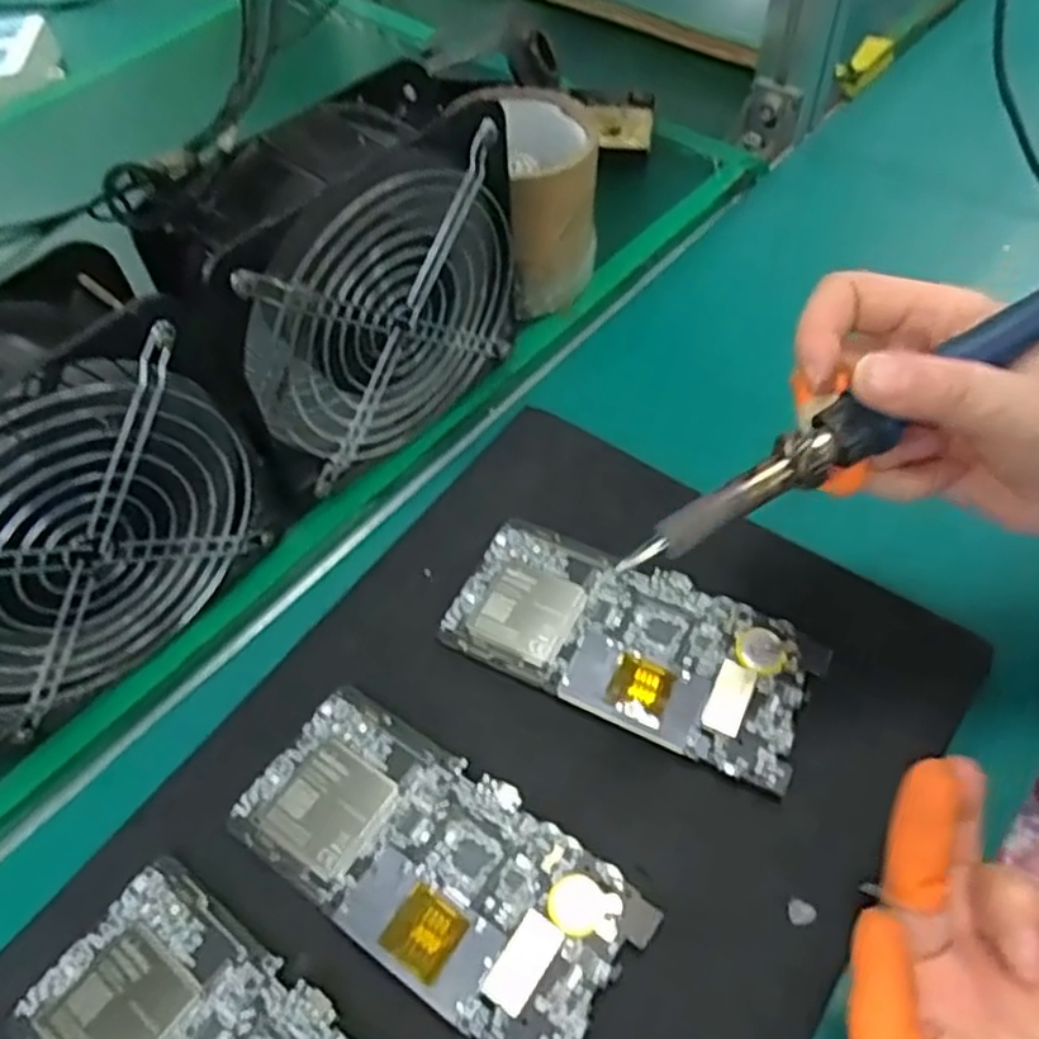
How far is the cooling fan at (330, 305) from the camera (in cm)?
38.1
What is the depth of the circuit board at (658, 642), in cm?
35.9
